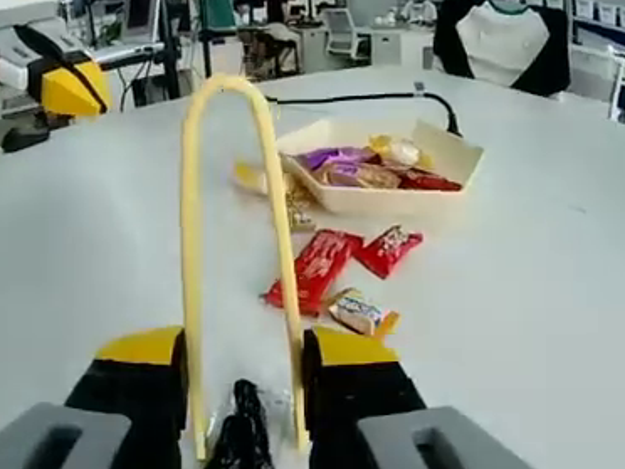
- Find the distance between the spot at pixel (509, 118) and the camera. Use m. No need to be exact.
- 0.55 m
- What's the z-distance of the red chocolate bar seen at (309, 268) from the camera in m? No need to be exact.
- 0.22 m
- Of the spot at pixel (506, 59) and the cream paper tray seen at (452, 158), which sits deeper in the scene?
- The spot at pixel (506, 59)
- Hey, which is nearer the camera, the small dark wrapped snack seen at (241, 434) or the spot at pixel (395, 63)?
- The small dark wrapped snack seen at (241, 434)
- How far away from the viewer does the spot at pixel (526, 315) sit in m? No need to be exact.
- 0.19 m
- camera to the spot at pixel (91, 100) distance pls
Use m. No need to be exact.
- 0.19 m
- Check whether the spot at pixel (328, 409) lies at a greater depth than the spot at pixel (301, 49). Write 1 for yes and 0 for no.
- 0
